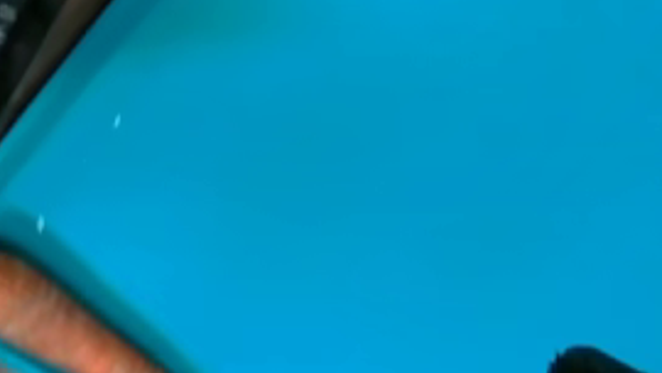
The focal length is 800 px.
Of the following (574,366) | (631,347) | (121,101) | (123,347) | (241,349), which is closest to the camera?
(574,366)

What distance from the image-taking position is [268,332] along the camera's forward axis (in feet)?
1.113

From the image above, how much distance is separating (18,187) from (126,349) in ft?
0.252

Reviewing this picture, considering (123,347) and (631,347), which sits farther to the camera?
(631,347)

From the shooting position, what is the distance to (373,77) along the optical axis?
29.9 cm

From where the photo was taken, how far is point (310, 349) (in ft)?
1.143

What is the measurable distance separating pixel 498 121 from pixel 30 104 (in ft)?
0.573

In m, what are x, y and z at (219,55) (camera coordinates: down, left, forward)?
(-0.047, 0.040, 0.281)

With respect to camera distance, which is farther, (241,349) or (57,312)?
(241,349)

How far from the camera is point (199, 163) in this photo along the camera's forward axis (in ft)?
0.977

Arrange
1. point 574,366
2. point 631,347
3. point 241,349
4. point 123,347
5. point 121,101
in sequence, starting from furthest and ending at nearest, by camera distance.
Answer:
point 631,347, point 241,349, point 123,347, point 121,101, point 574,366

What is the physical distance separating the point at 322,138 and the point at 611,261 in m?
0.137

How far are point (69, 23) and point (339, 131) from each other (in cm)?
10.8

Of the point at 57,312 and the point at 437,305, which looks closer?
the point at 57,312

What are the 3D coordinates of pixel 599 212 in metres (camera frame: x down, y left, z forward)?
(0.009, -0.104, 0.349)

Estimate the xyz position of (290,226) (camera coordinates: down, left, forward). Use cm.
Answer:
(1.5, 1.7, 31.9)

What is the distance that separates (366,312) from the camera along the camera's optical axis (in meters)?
0.346

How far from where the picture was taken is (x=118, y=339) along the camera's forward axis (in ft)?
1.020

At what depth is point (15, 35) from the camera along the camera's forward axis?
260 millimetres

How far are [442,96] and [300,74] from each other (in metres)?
0.055

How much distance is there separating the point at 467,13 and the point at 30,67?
0.158 m

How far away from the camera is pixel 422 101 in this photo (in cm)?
30.8

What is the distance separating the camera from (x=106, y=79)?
10.82 inches
